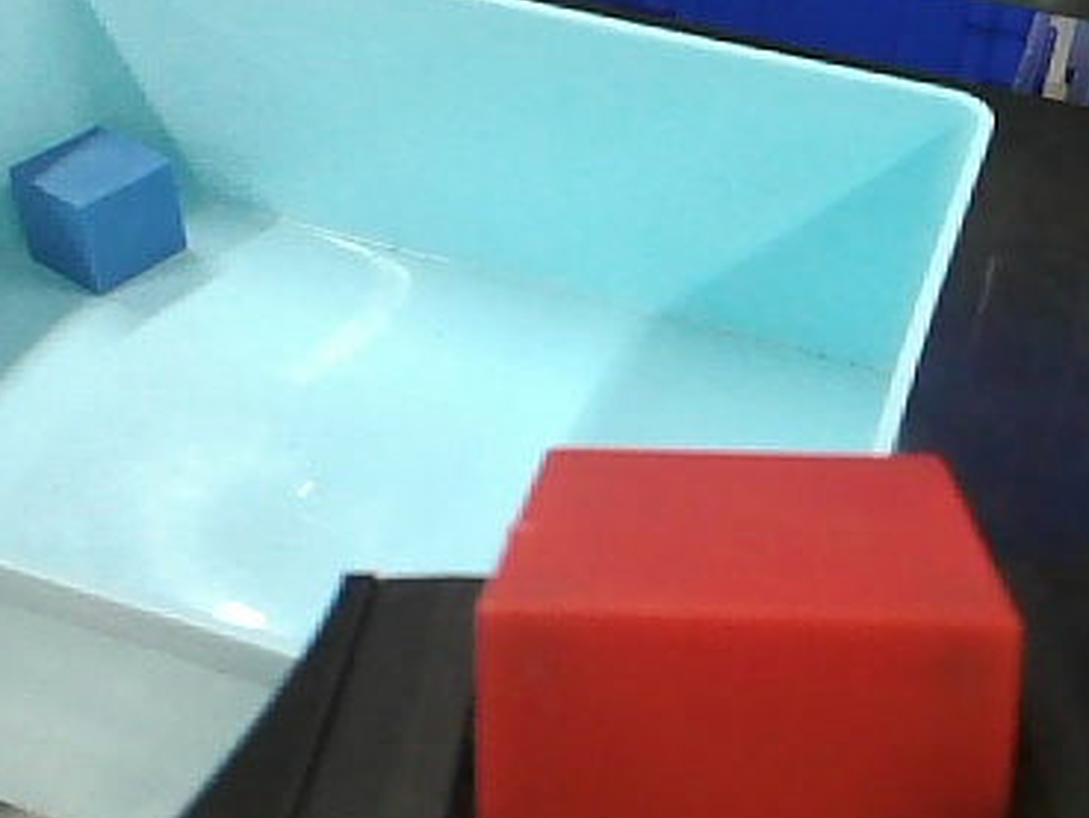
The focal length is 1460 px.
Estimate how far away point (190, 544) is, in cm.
39.0
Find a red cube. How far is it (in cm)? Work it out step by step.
Position in the image: (748, 660)
Edge pixels: (479, 739), (1013, 739)
Span in the image = 1013 - 479 = 534 px
True span ≈ 3.2 cm
Distance from the camera = focal length × true span / span in the image = 1460 × 3.2 / 534 = 8.7 cm
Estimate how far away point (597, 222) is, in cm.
47.2
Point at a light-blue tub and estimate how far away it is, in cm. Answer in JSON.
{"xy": [500, 228], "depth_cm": 48.4}
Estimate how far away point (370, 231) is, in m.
0.500
